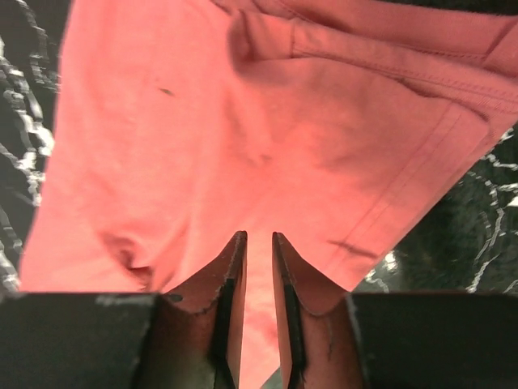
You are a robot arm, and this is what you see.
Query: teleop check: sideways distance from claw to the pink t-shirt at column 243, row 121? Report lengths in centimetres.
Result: Left: 0.9 cm.
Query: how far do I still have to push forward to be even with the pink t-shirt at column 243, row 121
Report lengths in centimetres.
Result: About 7.5 cm.
